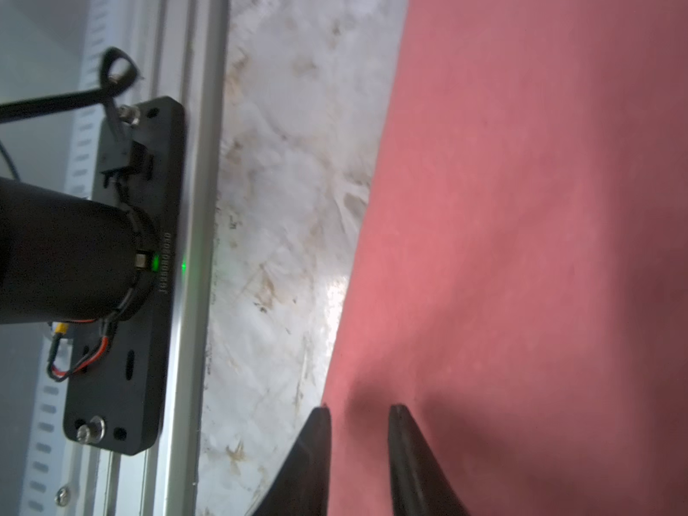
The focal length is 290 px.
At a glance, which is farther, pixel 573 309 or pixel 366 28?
pixel 366 28

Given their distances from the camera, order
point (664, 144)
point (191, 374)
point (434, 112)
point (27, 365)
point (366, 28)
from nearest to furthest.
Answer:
1. point (664, 144)
2. point (434, 112)
3. point (366, 28)
4. point (191, 374)
5. point (27, 365)

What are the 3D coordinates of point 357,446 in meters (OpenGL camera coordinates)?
(0.006, -0.072, -0.119)

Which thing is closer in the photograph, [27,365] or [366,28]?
[366,28]

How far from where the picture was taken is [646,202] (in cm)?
8.6

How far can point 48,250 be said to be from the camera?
138mm

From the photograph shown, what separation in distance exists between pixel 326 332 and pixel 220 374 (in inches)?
2.62

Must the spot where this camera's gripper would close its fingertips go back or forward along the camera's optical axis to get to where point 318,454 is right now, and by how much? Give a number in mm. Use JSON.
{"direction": "back", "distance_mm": 21}

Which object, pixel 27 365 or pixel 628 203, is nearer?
pixel 628 203

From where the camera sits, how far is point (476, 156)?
10.8 centimetres

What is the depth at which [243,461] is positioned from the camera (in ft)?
0.487

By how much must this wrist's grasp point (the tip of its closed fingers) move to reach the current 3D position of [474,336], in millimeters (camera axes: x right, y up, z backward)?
(42, 23, -9)

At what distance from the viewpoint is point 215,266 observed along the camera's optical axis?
0.170 meters

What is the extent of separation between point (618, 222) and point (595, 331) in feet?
0.111

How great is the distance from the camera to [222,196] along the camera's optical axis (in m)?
0.174

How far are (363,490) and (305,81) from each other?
7.25 inches

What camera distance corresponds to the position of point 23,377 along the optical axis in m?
0.222

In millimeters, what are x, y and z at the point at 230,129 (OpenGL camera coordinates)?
(-67, 72, -177)

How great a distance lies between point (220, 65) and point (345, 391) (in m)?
0.195

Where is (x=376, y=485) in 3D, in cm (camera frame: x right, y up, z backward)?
(1.3, -8.4, -11.4)

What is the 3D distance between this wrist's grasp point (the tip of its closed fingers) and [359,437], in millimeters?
31

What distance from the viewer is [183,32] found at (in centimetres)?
20.1

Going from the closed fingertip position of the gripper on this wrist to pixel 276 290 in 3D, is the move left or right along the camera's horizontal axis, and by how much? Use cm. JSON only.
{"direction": "left", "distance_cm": 4.1}

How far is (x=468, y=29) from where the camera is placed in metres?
0.118

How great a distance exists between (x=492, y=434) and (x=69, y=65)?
0.375 m

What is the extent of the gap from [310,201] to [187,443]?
0.463 ft

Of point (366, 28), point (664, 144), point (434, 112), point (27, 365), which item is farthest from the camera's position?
point (27, 365)
